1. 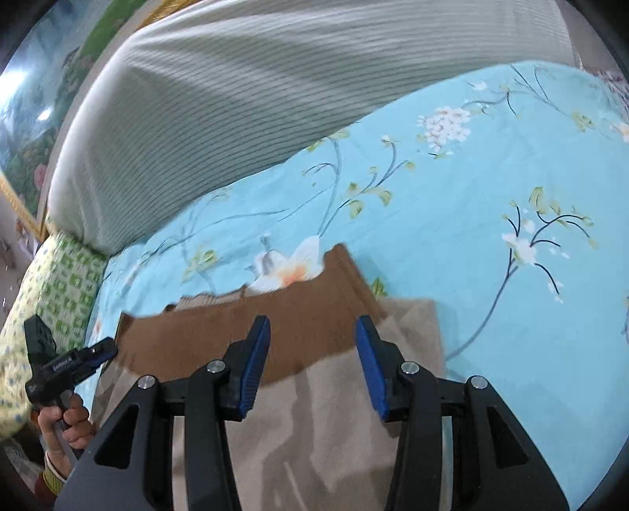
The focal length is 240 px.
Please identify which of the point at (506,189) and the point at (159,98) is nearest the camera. the point at (506,189)
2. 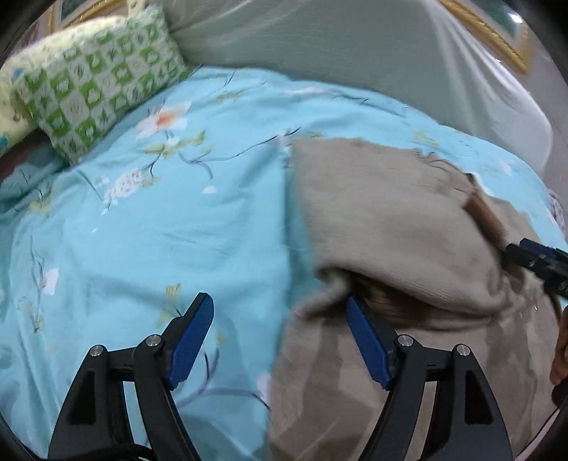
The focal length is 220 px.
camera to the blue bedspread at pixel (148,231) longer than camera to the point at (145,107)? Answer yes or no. no
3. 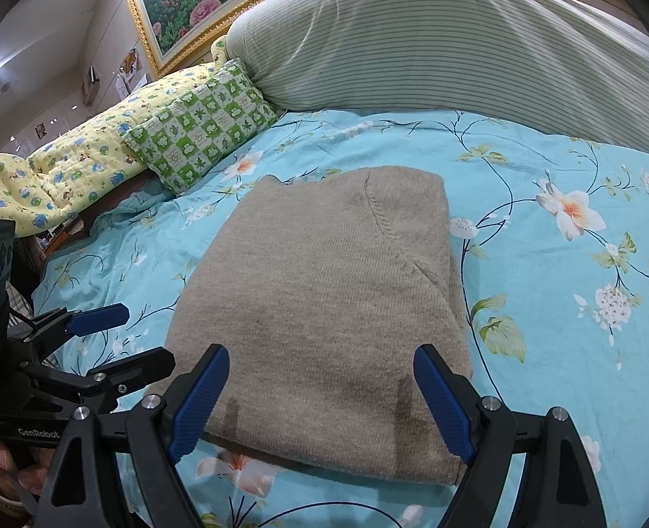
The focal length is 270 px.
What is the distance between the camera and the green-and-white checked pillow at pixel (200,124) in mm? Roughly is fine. 494 millimetres
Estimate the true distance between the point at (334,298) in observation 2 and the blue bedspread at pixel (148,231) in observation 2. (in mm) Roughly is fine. 162 millimetres
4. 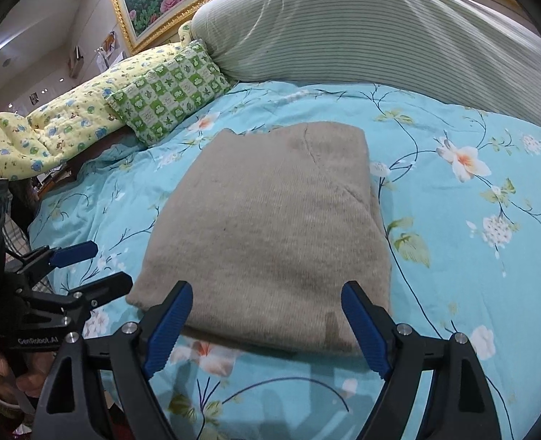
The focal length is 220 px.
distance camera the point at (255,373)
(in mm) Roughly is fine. 137 millimetres
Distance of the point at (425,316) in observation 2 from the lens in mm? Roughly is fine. 131 millimetres
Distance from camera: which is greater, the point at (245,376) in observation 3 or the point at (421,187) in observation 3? the point at (421,187) in observation 3
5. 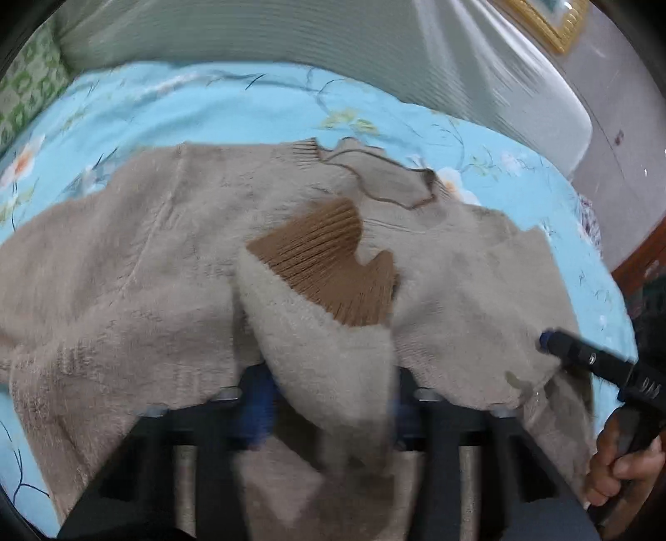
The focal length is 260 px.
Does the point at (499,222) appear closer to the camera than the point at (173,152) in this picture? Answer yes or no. no
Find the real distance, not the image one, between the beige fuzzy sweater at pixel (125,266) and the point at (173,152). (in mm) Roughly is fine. 104 millimetres
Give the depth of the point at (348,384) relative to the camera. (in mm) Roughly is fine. 91 millimetres
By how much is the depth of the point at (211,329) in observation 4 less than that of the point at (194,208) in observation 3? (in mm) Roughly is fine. 286 millimetres
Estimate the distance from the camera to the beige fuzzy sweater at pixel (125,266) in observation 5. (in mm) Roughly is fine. 119 millimetres
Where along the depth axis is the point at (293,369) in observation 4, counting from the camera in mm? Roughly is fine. 134 millimetres
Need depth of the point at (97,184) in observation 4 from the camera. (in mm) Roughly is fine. 420 millimetres
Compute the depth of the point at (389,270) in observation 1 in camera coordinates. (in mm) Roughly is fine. 171 millimetres
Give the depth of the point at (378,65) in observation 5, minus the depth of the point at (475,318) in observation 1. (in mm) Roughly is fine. 165 millimetres
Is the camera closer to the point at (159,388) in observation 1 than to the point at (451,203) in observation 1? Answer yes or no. yes
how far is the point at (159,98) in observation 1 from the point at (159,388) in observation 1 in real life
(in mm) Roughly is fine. 397 millimetres
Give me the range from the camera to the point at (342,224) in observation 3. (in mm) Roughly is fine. 215 millimetres
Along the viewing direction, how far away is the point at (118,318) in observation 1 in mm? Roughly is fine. 347 millimetres
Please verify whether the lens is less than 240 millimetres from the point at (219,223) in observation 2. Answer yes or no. yes
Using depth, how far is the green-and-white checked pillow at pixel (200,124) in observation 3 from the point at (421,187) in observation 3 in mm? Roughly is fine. 507 millimetres
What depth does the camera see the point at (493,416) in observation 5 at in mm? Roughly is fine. 60 millimetres
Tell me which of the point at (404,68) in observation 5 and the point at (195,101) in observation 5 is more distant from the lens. the point at (404,68) in observation 5
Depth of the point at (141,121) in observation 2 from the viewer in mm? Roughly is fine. 268 millimetres
